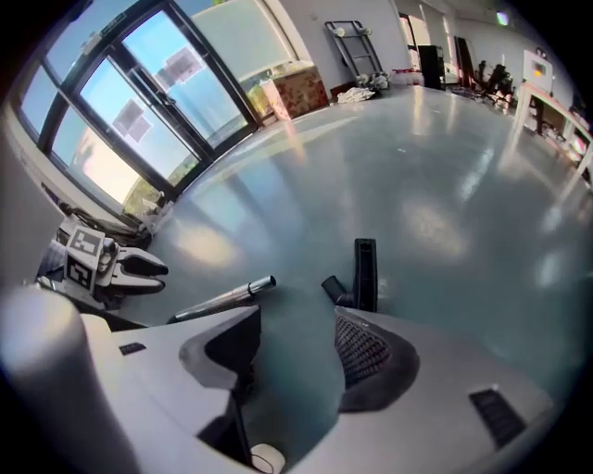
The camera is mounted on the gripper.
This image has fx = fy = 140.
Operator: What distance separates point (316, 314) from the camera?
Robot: 29.8 centimeters
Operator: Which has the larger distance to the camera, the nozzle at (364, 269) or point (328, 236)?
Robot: Point (328, 236)
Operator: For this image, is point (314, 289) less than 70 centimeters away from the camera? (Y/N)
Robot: Y
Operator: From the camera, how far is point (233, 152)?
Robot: 150.7 centimeters
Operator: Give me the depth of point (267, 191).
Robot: 64.4 centimeters
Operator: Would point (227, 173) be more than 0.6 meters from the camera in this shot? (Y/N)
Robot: Y
